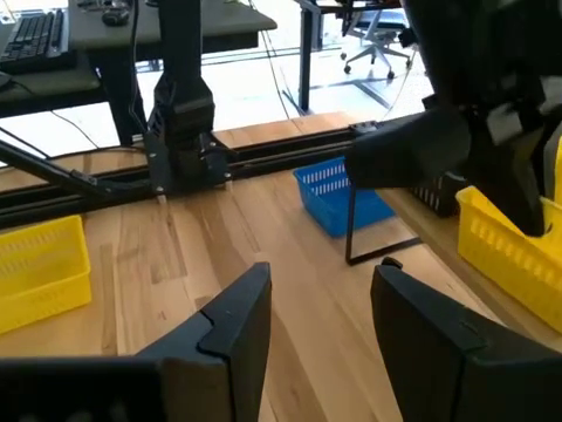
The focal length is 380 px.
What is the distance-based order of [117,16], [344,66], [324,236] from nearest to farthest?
[324,236] < [117,16] < [344,66]

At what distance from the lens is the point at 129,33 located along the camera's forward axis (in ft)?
2.68

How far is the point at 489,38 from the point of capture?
0.652 ft

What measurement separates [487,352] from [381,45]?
3.48 m

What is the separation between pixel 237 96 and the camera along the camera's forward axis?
2610 millimetres

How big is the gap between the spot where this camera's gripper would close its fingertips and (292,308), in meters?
0.35

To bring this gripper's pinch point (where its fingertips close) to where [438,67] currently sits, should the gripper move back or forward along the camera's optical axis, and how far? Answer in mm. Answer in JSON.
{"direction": "forward", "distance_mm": 100}

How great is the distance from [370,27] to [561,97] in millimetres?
3237

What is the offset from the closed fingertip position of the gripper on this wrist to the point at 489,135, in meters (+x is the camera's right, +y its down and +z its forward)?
(0.102, -0.060, 0.095)

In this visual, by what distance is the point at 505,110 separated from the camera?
0.20 meters

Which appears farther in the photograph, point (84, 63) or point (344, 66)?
point (344, 66)

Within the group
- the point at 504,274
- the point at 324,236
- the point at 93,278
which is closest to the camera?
the point at 504,274

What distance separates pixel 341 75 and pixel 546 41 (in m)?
3.10

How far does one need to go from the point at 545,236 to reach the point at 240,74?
296.6 cm

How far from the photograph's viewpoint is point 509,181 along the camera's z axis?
22.0 centimetres

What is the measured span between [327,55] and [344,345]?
326.4cm

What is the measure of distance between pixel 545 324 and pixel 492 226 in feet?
0.24

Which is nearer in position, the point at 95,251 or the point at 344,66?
the point at 95,251

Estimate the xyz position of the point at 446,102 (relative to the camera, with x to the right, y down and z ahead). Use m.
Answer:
(0.092, -0.060, 0.209)

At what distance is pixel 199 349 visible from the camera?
0.193 feet

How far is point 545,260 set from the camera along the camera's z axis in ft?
0.78

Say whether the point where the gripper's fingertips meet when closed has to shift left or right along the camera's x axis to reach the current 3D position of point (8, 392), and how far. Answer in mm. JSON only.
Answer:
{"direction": "left", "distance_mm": 38}

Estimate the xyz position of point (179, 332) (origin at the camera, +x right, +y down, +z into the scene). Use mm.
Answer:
(-17, 21, 65)

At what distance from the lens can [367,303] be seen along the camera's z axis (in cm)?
44.8

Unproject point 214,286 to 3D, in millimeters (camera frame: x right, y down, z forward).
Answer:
(-81, 93, 469)

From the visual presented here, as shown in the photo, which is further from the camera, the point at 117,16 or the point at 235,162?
the point at 117,16

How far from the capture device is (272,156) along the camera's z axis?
27.13 inches
